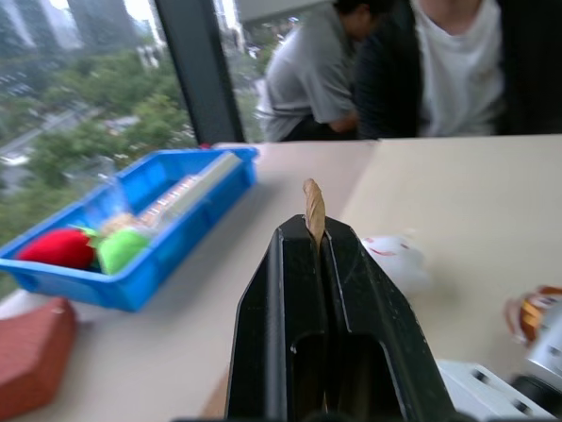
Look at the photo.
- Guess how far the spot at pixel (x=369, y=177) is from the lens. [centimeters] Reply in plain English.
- The estimated depth of the spot at pixel (x=369, y=177) from the camera is 61.2 cm.
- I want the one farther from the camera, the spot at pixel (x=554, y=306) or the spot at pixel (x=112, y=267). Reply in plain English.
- Of the two, the spot at pixel (x=554, y=306) and the spot at pixel (x=112, y=267), the farther is the spot at pixel (x=112, y=267).
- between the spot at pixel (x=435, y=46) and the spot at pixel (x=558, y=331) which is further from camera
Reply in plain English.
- Of the spot at pixel (x=435, y=46) and the spot at pixel (x=558, y=331), the one with the larger depth is the spot at pixel (x=435, y=46).
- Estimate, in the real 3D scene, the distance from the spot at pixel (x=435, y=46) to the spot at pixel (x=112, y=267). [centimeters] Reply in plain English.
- The actual distance between the spot at pixel (x=435, y=46) and the spot at pixel (x=112, y=267) is close to 76.1 cm.
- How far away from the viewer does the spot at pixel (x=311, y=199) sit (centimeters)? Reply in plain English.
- The scene depth at the spot at pixel (x=311, y=199) is 9.3 cm.
